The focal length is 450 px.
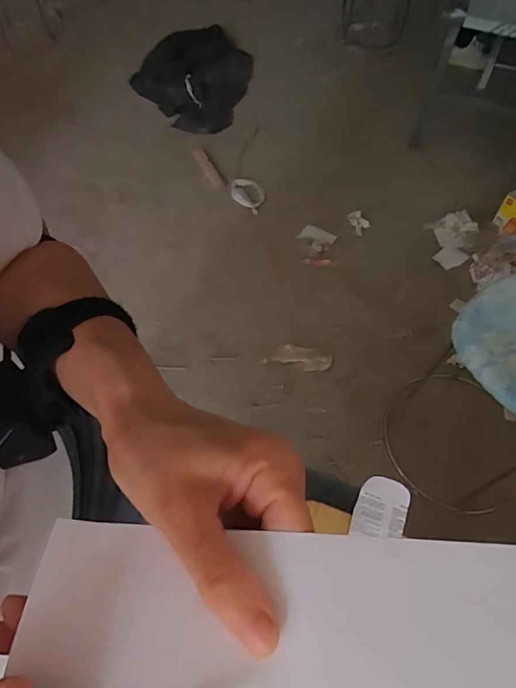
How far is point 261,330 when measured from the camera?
126.0 centimetres

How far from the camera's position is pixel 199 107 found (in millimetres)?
1704

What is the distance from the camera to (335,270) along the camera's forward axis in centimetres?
128.5

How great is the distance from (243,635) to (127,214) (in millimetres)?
1387

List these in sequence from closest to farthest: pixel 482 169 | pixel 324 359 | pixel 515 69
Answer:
pixel 324 359 < pixel 515 69 < pixel 482 169

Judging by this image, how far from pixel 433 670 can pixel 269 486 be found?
0.265 feet

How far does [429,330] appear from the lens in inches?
46.53

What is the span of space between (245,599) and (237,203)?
137.5cm

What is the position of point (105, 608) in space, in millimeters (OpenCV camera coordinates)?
(-58, 100, 173)

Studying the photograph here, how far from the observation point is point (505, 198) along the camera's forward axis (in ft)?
4.240

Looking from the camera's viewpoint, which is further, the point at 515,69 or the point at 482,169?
the point at 482,169

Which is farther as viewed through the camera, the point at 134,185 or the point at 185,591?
the point at 134,185

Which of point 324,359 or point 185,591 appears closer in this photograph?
point 185,591

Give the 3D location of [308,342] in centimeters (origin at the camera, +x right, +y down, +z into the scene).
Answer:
(13.6, -0.5, 118.6)

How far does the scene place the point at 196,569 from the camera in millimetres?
161

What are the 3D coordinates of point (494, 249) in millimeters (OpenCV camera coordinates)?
(696, -279, 1293)

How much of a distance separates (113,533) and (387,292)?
1136 mm

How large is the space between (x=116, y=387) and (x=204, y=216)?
1.295 m

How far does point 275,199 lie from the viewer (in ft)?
4.872

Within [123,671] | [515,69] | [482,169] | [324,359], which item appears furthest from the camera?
[482,169]

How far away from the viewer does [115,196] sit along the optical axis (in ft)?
4.592

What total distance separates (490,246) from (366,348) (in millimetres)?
537

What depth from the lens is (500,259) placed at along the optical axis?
1.259 metres
